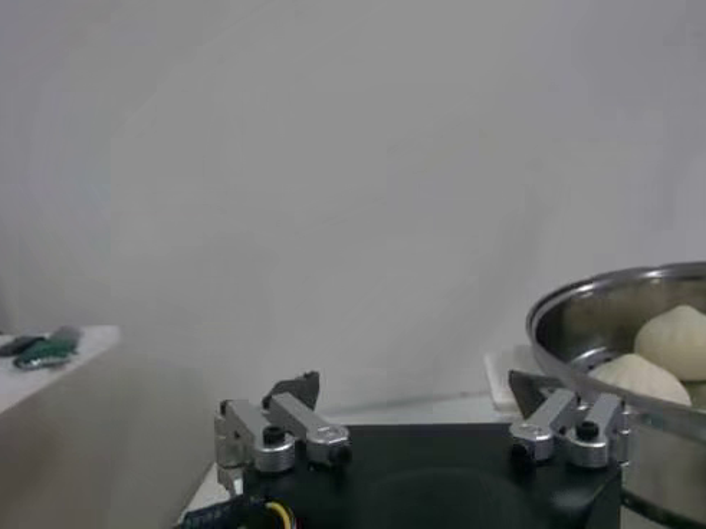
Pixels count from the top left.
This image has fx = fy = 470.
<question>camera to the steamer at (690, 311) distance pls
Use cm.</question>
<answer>37.7 centimetres</answer>
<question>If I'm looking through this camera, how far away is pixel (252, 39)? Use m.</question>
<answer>0.633 metres</answer>
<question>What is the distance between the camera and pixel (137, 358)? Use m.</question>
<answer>0.744 metres</answer>
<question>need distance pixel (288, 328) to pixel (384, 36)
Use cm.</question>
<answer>42.6 centimetres</answer>
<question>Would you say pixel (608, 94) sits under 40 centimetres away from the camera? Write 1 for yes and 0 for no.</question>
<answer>0</answer>
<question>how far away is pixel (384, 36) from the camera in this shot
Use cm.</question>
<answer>61.4 centimetres</answer>
